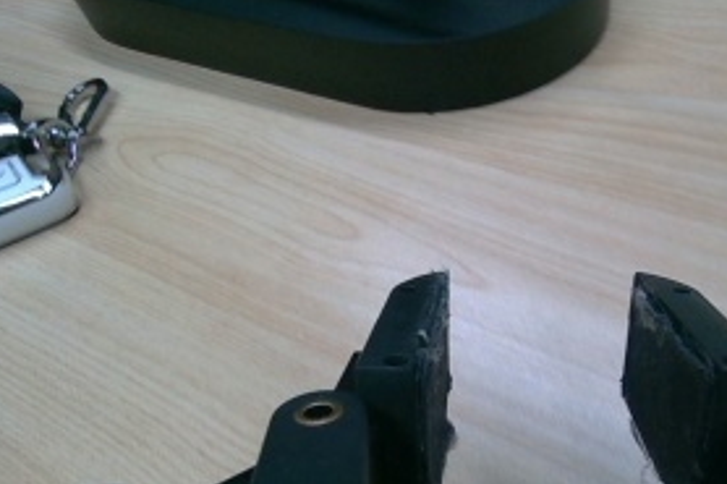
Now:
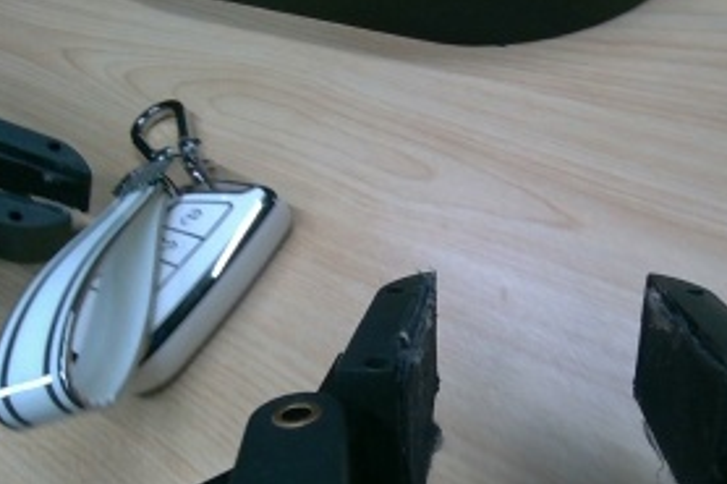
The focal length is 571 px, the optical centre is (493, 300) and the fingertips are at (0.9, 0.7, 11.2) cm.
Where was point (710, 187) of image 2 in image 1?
[605, 251]
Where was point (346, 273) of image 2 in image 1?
[272, 327]
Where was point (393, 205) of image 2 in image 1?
[320, 263]
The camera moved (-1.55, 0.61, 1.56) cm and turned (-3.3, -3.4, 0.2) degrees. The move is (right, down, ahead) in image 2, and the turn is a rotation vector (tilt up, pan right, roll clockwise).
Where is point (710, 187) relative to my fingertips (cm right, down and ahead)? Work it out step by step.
In image 1: (605, 251)
Lens distortion: small
Without the rotation = (605, 251) rotated by (3.3, 3.4, -0.2) degrees = (641, 216)
Shift in x = 641 - 710 = -69 px
Pixels from centre = 641 - 493 = 148 px
Depth = (focal length · move right - pixels from centre · move ahead) / shift = (571 · (-1.55) - 148 · 1.56) / (-69) = (-885.05 - 230.88) / (-69) = -1115.93 / (-69) = 16.2 cm
Right of the camera = (x - centre x) · depth / focal length = (710 - 493) · 16.2 / 571 = 6.2 cm
Down from the camera = (y - centre y) · depth / focal length = (187 - 300) · 16.2 / 571 = -3.2 cm
Offset = (right, down, depth) - fingertips = (6.2, -3.2, 16.2) - (0.9, 0.7, 11.2) = (5.3, -3.9, 5.0) cm
Between the fingers? no
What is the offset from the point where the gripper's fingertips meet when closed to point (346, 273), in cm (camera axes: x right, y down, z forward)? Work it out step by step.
In image 1: (272, 327)
Lens distortion: small
Without the rotation = (272, 327) rotated by (3.3, 3.4, -0.2) degrees = (310, 295)
Shift in x = 310 - 346 = -36 px
Pixels from centre = 310 - 493 = -183 px
Depth = (focal length · move right - pixels from centre · move ahead) / shift = (571 · (-1.55) - (-183) · 1.56) / (-36) = (-885.05 - (-285.48)) / (-36) = -599.57 / (-36) = 16.7 cm
Right of the camera = (x - centre x) · depth / focal length = (346 - 493) · 16.7 / 571 = -4.3 cm
Down from the camera = (y - centre y) · depth / focal length = (273 - 300) · 16.7 / 571 = -0.8 cm
Offset = (right, down, depth) - fingertips = (-4.3, -0.8, 16.7) - (0.9, 0.7, 11.2) = (-5.2, -1.5, 5.5) cm
Between the fingers? no
